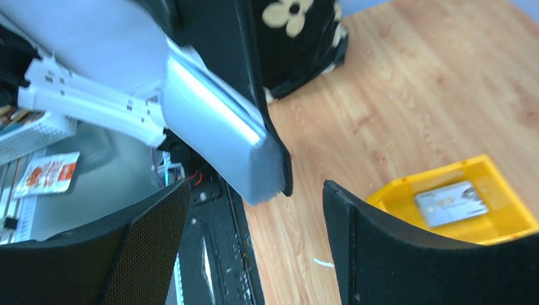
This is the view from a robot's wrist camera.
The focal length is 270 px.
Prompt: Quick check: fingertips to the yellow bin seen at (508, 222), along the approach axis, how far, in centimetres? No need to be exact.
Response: About 9 centimeters, forward only.

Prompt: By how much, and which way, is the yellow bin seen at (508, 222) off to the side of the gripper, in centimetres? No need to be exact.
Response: Should be 35 centimeters to the right.

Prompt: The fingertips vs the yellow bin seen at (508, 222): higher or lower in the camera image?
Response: In the camera image, the fingertips appear higher than the yellow bin seen at (508, 222).

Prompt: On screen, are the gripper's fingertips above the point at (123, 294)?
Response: Yes.

